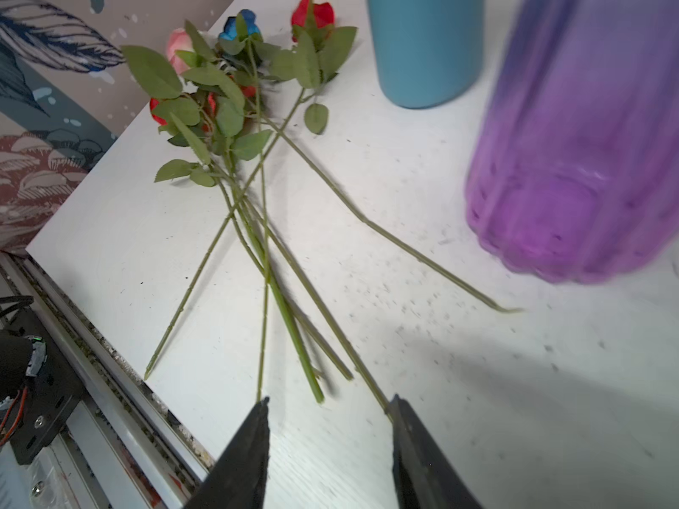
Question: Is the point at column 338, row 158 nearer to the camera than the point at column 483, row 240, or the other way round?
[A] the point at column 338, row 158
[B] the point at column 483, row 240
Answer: B

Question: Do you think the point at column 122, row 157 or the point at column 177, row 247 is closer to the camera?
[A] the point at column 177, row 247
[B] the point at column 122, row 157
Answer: A

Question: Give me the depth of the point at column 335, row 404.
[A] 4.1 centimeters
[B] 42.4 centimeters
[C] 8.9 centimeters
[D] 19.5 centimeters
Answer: D

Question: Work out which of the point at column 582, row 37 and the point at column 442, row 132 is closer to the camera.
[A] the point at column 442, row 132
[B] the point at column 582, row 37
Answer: B

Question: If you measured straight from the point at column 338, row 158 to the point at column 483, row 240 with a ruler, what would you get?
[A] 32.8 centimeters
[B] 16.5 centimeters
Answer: B

